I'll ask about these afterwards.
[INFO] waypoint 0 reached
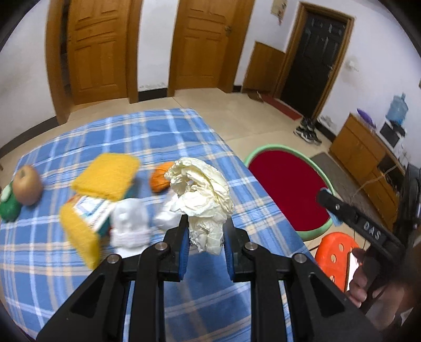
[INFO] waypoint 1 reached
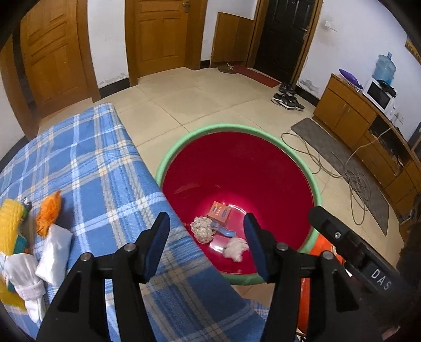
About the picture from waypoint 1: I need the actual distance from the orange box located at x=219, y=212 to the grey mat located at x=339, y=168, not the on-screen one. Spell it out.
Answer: one hundred twenty-five centimetres
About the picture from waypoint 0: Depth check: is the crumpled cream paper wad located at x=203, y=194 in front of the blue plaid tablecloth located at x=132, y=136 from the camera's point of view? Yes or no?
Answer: yes
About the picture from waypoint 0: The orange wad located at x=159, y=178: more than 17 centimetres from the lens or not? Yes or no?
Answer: yes
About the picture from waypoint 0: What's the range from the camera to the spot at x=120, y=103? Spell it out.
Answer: one hundred fifty-one centimetres
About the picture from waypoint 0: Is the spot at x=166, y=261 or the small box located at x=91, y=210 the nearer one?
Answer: the spot at x=166, y=261
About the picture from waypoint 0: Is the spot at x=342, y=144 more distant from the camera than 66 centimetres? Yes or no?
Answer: yes
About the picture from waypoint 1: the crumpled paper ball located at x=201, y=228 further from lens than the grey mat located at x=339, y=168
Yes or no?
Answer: no
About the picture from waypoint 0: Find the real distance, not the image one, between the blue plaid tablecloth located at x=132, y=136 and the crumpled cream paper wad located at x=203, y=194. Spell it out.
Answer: twenty-six centimetres
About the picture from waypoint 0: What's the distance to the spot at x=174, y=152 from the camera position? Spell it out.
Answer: thirty centimetres
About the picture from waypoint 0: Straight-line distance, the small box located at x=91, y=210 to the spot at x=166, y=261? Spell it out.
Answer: fourteen centimetres
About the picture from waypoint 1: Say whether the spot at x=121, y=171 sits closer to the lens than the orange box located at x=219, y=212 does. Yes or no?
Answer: yes
